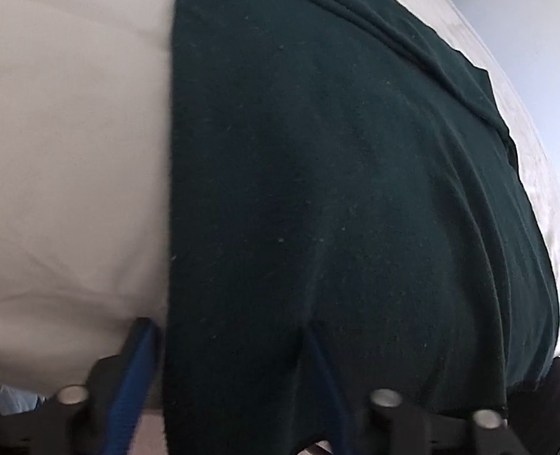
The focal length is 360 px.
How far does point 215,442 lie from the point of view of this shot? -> About 10.2 centimeters from the camera.
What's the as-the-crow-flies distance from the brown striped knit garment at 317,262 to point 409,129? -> I don't see the brown striped knit garment anywhere in the frame.
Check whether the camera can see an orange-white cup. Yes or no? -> no
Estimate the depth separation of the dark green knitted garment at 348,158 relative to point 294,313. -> I'd say 5.0 centimeters.
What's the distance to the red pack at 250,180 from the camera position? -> I don't see the red pack anywhere in the frame.
